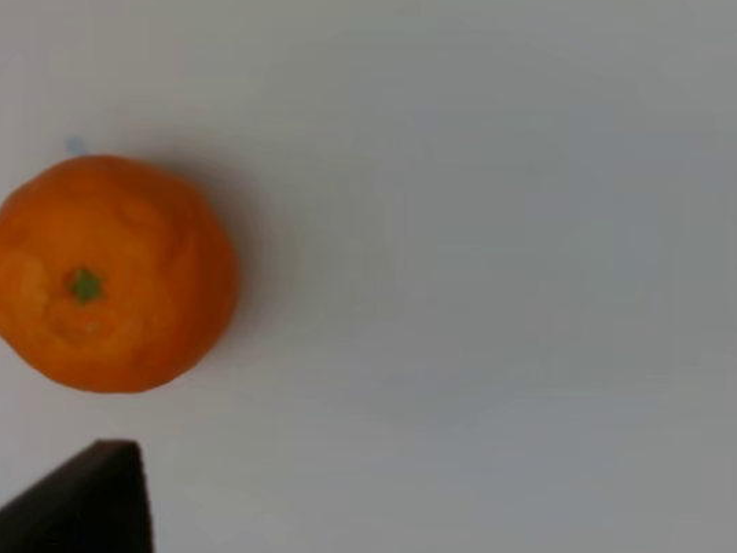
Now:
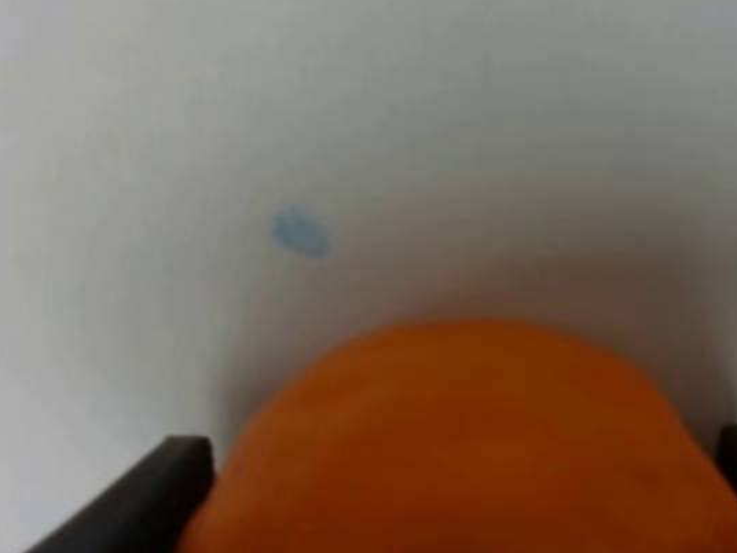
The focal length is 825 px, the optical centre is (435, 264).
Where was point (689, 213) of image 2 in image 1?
[249, 148]
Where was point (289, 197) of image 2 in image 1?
[81, 125]
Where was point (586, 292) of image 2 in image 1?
[206, 179]
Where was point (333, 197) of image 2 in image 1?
[100, 127]
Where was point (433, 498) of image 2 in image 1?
[97, 173]
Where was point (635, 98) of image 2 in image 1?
[227, 99]
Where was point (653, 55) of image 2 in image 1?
[234, 83]
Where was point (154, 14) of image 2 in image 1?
[40, 47]
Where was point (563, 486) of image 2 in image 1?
[145, 176]
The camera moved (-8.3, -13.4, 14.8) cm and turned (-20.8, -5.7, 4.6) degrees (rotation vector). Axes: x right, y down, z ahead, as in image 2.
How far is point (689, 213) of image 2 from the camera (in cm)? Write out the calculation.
Same point in image 1: (249, 148)
Lens distortion: small
Corrected for the turn = (249, 148) rotated by (20.8, 5.7, -4.6) degrees = (294, -169)
Parallax in x = 294 − 689 = -395 px
Pixels from centre = 294 − 435 = -141 px
Depth = (focal length × move right − pixels from centre × move ahead) ÷ parallax = (825 × (-8.3) − (-141) × 14.8) ÷ (-395) = (-6847.5 − (-2086.8)) ÷ (-395) = -4760.7 ÷ (-395) = 12.1 cm
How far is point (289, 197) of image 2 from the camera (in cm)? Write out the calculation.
Same point in image 1: (81, 125)
Lens distortion: small
Corrected for the turn = (81, 125) rotated by (20.8, 5.7, -4.6) degrees = (113, -175)
Parallax in y = -175 − 197 = -372 px
Pixels from centre = -175 − 264 = -439 px
Depth = (focal length × move down − pixels from centre × move ahead) ÷ parallax = (825 × (-13.4) − (-439) × 14.8) ÷ (-372) = (-11055 − (-6497.2)) ÷ (-372) = -4557.8 ÷ (-372) = 12.3 cm
